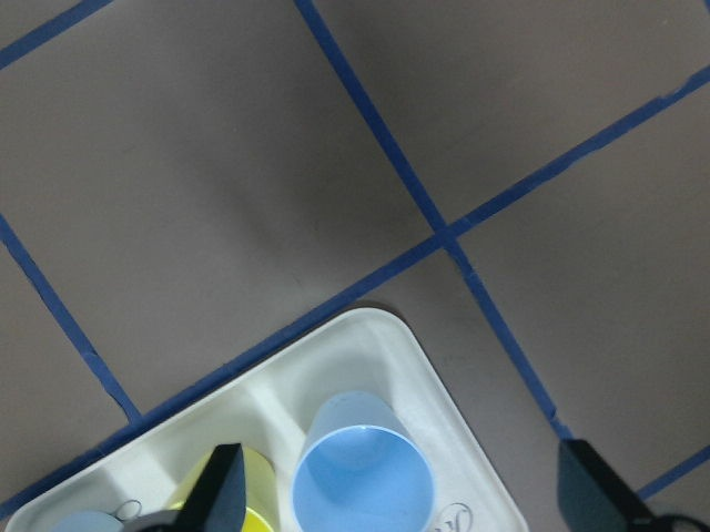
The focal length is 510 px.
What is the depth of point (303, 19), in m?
0.316
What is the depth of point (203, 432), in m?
0.335
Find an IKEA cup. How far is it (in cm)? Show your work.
Location: (363, 477)
Endpoints: (300, 461), (426, 461)
Apparent size = 426 - 300 = 126 px
Actual size ≈ 7.4 cm
Distance from the camera = focal length × actual size / apparent size = 510 × 7.4 / 126 = 30.0 cm
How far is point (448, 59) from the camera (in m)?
0.325
